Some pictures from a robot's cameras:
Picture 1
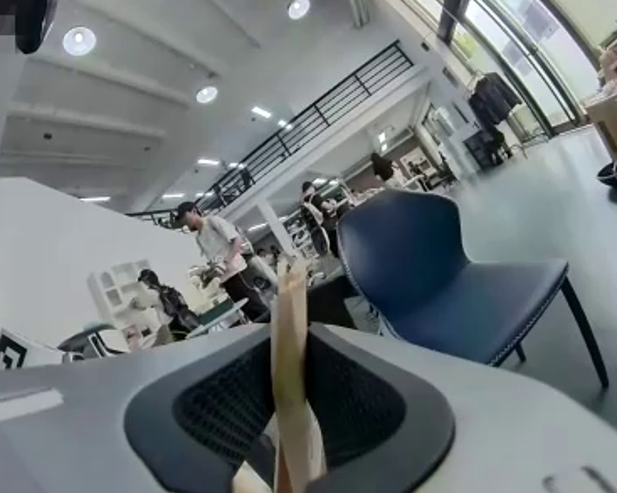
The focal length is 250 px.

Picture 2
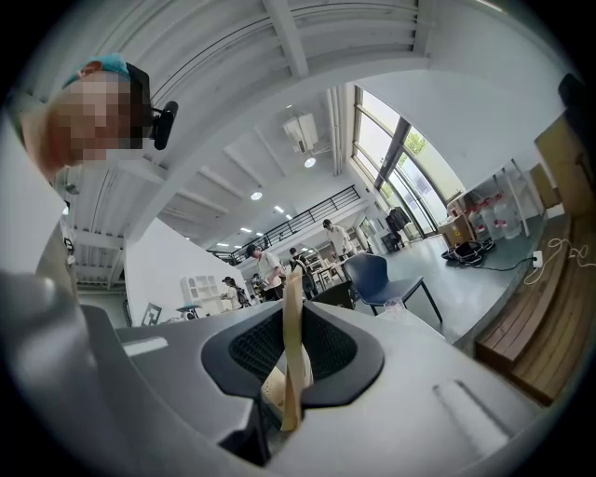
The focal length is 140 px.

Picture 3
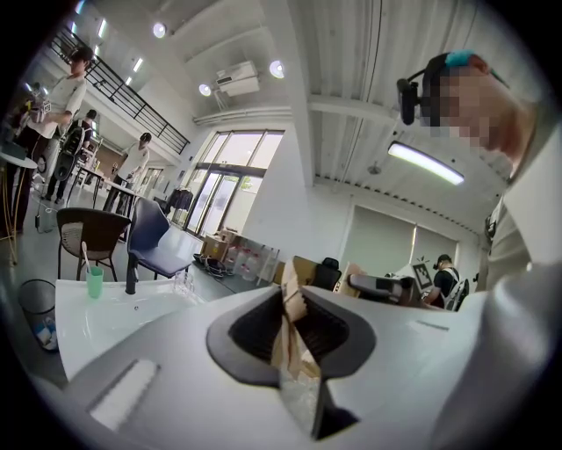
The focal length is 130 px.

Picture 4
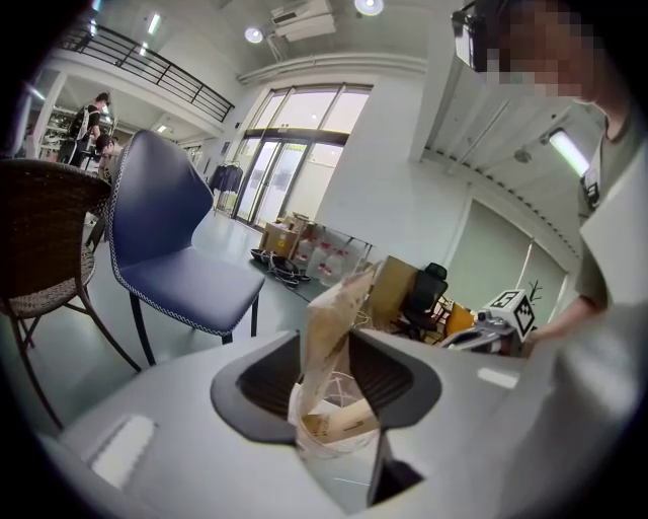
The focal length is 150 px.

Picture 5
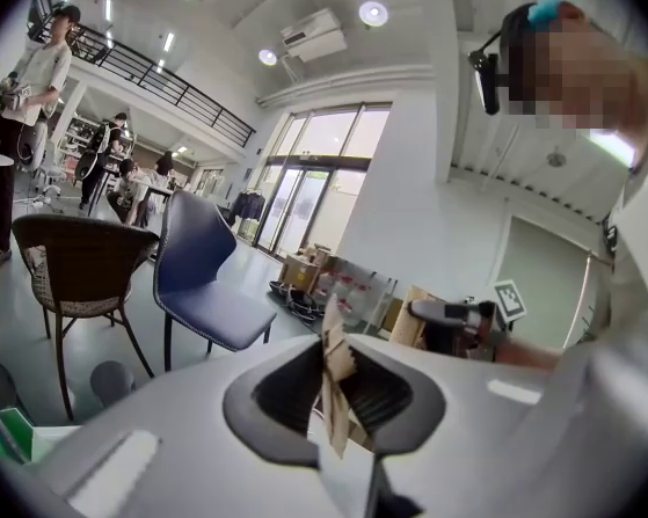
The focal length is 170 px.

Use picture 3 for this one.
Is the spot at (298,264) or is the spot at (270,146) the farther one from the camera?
the spot at (270,146)
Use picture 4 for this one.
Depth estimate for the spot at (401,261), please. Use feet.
7.4 feet
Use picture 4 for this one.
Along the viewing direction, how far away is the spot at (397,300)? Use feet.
7.4 feet
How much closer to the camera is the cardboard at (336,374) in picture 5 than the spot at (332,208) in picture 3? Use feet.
9.2 feet
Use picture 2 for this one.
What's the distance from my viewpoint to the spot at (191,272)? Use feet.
10.8 feet
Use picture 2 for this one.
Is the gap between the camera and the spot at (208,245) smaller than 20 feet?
no
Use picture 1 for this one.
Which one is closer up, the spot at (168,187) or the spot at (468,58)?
the spot at (468,58)
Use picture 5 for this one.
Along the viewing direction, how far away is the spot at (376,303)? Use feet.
7.0 feet
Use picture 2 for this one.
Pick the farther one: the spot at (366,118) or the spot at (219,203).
the spot at (219,203)
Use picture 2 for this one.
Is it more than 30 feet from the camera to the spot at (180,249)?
no
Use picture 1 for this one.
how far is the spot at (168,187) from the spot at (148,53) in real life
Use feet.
15.4 feet
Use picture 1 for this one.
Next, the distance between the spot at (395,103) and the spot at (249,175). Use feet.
14.4 feet
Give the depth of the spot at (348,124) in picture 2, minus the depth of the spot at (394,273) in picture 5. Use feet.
5.0 feet
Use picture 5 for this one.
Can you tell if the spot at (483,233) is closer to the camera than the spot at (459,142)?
no
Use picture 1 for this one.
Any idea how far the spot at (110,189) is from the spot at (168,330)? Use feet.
25.3 feet
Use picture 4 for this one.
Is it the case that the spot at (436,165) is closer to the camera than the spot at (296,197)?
yes
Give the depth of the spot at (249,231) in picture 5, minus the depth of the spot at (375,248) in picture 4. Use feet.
7.1 feet
